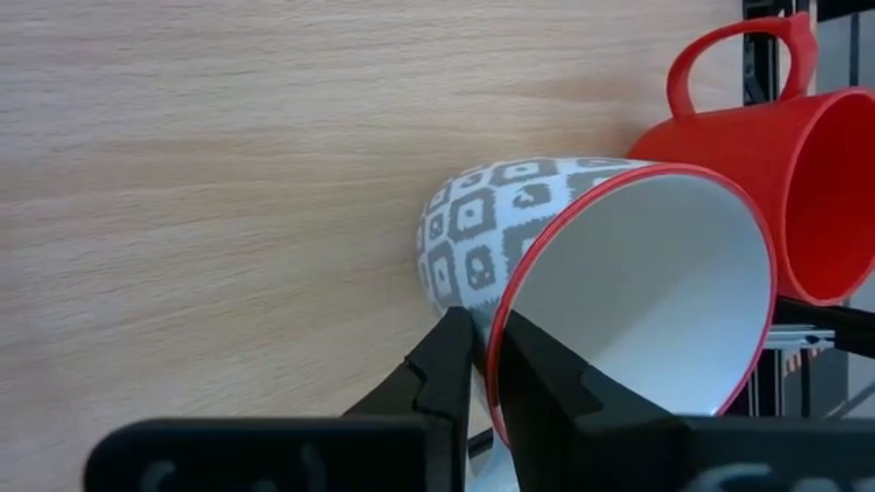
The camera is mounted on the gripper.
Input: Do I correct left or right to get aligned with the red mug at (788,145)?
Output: Right.
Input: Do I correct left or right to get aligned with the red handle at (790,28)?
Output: Right.
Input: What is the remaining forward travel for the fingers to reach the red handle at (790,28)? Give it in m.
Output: 0.107 meters.
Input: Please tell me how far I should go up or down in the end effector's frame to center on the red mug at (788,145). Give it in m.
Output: Up 0.036 meters.
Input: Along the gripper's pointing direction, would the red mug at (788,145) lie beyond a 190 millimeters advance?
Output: No.
